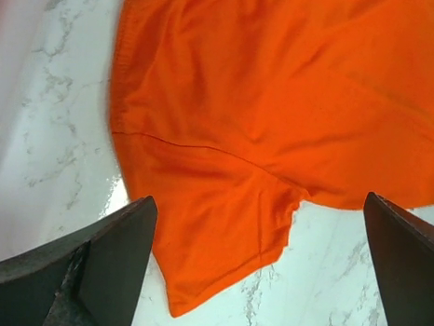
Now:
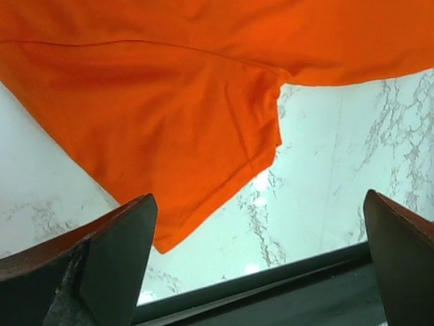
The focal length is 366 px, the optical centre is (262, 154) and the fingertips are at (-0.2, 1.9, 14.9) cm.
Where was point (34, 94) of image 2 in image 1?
[138, 173]
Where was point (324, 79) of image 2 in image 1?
[330, 202]
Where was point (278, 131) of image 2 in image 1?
[287, 235]
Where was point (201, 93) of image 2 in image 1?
[243, 194]
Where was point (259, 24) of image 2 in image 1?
[296, 153]
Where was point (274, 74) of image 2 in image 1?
[298, 191]
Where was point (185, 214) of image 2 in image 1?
[202, 287]
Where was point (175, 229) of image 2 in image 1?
[190, 298]
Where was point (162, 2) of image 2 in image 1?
[238, 126]
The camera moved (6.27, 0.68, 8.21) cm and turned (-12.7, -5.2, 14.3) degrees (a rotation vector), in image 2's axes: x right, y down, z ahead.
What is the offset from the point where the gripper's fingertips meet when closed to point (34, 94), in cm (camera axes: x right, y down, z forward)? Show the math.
In image 1: (138, 173)
Lens distortion: small
With the camera's turn undone = (138, 173) rotated by (12.7, 5.2, -14.3) degrees = (172, 118)
Shift in x = 172 − 34 = 138 px
Pixels from centre = 172 − 262 = -90 px
Depth = (focal length × move right − pixels from centre × move ahead) ÷ shift = (366 × 6.27 − (-90) × 8.21) ÷ 138 = (2294.82 − (-738.9)) ÷ 138 = 3033.72 ÷ 138 = 22.0 cm
Right of the camera ≈ -13.9 cm
Down from the camera ≈ -3.6 cm
Offset = (right, down, depth) − fingertips = (-13.9, -3.6, 22.0) − (-0.2, 1.9, 14.9) = (-13.7, -5.5, 7.1) cm
Between the fingers? no
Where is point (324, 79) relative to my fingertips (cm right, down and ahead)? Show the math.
In image 1: (330, 202)
Lens distortion: small
With the camera's turn undone = (330, 202) rotated by (12.7, 5.2, -14.3) degrees = (365, 98)
Shift in x = 365 − 324 = 41 px
Pixels from centre = 365 − 262 = 103 px
Depth = (focal length × move right − pixels from centre × move ahead) ÷ shift = (366 × 6.27 − 103 × 8.21) ÷ 41 = (2294.82 − 845.63) ÷ 41 = 1449.19 ÷ 41 = 35.3 cm
Right of the camera = (x − centre x) × depth ÷ focal length = (324 − 262) × 35.3 ÷ 366 = 6.0 cm
Down from the camera = (y − centre y) × depth ÷ focal length = (79 − 154) × 35.3 ÷ 366 = -7.2 cm
Offset = (right, down, depth) − fingertips = (6.0, -7.2, 35.3) − (-0.2, 1.9, 14.9) = (6.2, -9.1, 20.4) cm
Between the fingers? no
